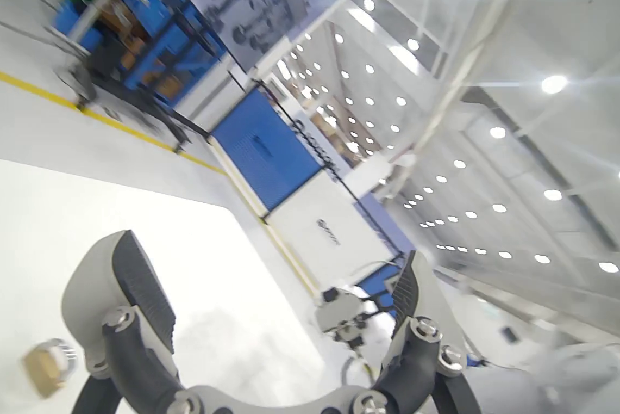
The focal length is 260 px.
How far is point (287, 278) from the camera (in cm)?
309.4
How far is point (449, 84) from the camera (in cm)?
418.0
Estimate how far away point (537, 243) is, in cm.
488.8
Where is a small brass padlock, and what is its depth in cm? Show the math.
Location: (47, 377)
Edge pixels: (37, 346), (65, 383)
Span in pixels = √((65 - 37)² + (383 - 346)²) = 46 px
Physical span ≈ 4.1 cm
Distance = focal length × physical span / span in pixels = 260 × 4.1 / 46 = 23.2 cm
